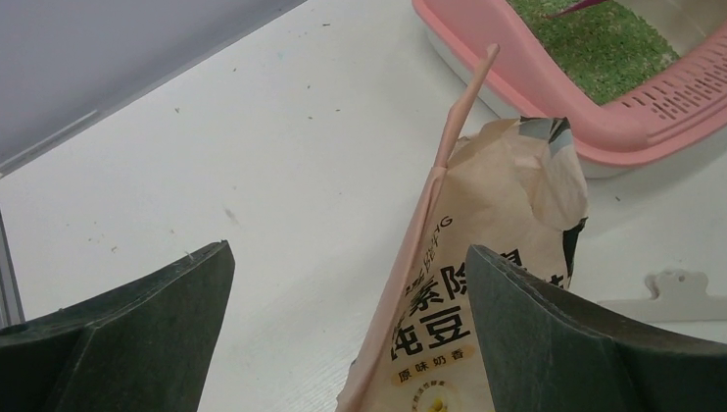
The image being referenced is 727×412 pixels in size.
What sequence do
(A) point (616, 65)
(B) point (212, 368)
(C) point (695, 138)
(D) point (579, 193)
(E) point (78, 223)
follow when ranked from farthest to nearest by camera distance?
(E) point (78, 223)
(A) point (616, 65)
(B) point (212, 368)
(C) point (695, 138)
(D) point (579, 193)

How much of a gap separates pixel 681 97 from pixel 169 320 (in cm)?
45.9

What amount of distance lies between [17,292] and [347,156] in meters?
0.44

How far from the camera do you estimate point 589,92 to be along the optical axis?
49.9 centimetres

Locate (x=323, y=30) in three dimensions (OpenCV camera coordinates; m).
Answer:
(-0.059, -0.259, 0.627)

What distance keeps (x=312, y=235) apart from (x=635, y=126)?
334 mm

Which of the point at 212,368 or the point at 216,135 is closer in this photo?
the point at 212,368

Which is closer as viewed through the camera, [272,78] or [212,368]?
[212,368]

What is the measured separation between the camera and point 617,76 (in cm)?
50.1

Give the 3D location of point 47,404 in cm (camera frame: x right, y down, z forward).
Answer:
(-4.8, 3.0, 6.4)

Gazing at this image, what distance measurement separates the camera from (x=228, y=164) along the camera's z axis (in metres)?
0.55

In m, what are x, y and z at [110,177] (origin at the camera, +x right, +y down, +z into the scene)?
(-0.340, -0.039, 0.567)

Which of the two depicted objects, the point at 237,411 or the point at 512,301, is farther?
the point at 237,411

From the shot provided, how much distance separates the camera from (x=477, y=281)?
0.13m

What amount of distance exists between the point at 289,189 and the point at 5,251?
0.38 m

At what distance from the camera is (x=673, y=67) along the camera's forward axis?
412 mm

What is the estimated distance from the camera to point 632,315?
1.276 feet

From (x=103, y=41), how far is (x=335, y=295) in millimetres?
482

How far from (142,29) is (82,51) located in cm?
8.4

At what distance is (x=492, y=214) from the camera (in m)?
0.22

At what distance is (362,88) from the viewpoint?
0.57 meters

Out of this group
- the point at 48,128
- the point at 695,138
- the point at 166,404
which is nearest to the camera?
the point at 166,404

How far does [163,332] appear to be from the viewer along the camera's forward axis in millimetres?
99
